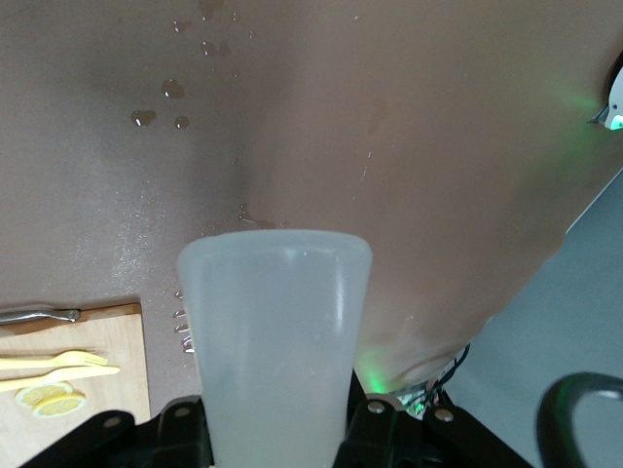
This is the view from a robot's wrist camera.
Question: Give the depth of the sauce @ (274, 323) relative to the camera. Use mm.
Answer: Depth: 120 mm.

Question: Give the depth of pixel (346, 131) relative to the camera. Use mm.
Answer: Depth: 385 mm.

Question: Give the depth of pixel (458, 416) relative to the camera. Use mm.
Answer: Depth: 106 mm.

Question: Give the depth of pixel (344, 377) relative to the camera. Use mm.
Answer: Depth: 126 mm.

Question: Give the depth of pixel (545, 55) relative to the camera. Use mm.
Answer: Depth: 416 mm.

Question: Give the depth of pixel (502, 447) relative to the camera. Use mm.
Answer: Depth: 96 mm.

